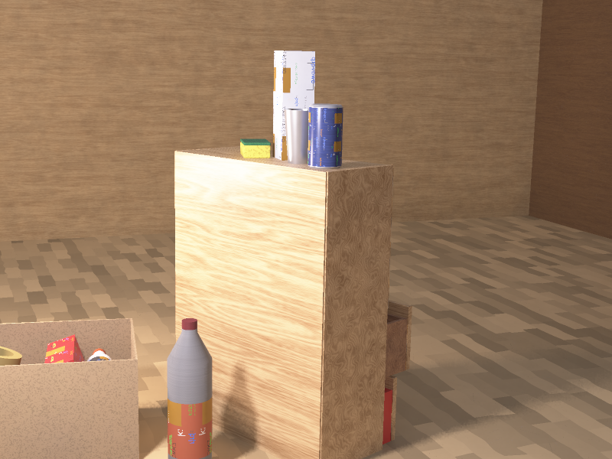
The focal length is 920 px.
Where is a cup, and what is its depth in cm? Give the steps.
Location: (297, 135)
Edges: (296, 109), (296, 163)
Size in pixels = 163 − 109 = 54 px
Physical size ≈ 10.8 cm
Distance from the camera = focal length × physical size ÷ size in pixels = 920 × 10.8 ÷ 54 = 184.0 cm
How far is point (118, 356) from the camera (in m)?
2.141
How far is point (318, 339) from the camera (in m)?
1.797
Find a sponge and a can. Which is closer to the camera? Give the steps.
Sponge: pixel (255, 148), depth ≈ 193.6 cm
Can: pixel (325, 136), depth ≈ 176.0 cm
Depths: 176.0 < 193.6
Closer: can
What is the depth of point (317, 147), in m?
1.768
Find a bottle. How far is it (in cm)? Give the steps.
Location: (189, 396)
Edges: (167, 388), (211, 388)
Size in pixels = 211 − 167 = 44 px
Physical size ≈ 8.4 cm
Distance from the camera = focal length × physical size ÷ size in pixels = 920 × 8.4 ÷ 44 = 175.6 cm
